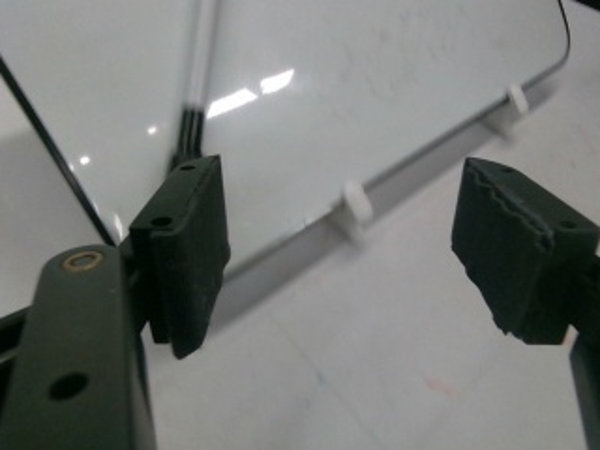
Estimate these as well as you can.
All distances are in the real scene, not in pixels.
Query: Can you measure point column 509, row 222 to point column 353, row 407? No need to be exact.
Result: 5 in.
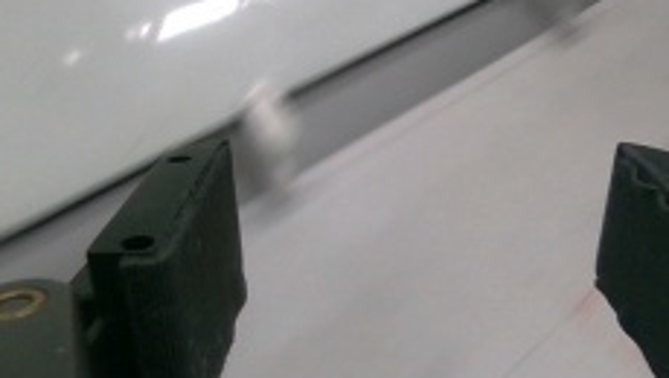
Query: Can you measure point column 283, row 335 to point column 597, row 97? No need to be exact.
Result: 7 in.
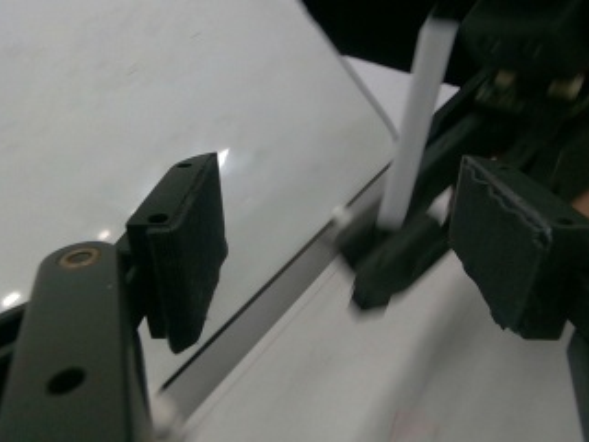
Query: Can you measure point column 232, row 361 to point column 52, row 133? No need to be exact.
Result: 7 in.
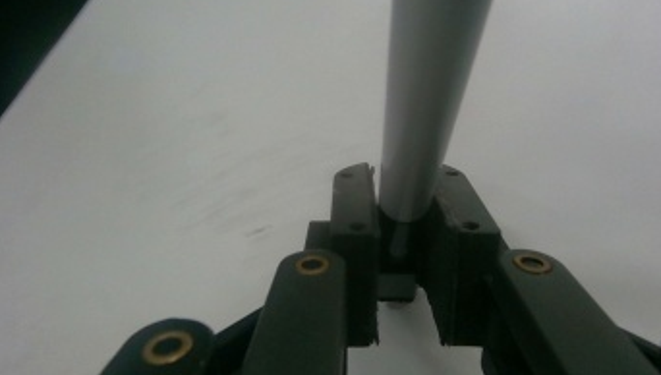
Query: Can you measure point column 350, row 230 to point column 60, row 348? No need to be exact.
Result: 6 in.
